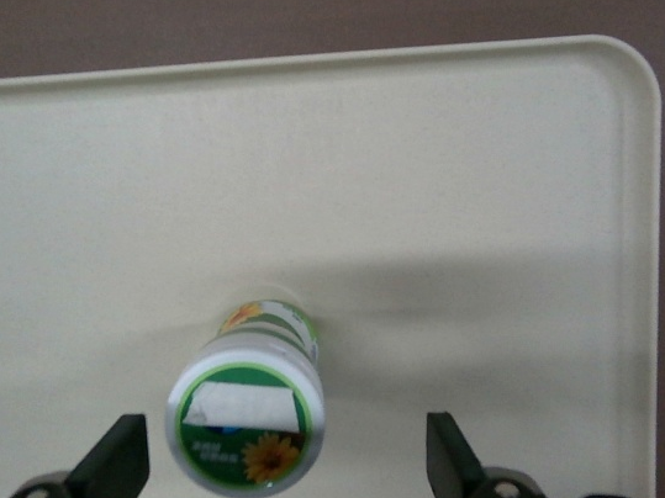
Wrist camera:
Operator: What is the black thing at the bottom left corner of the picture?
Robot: Part of a gripper finger
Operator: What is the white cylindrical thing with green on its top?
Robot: It is a small white plastic container with a green label on its lid.
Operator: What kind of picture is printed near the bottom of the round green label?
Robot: A yellow-orange flower
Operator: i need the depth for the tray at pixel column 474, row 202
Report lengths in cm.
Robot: about 23.7 cm
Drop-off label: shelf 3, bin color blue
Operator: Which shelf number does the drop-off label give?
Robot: The label gives shelf 3.
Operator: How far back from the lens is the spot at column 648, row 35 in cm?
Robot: about 23.3 cm
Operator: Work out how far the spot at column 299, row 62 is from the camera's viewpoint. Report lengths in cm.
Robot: about 21.9 cm
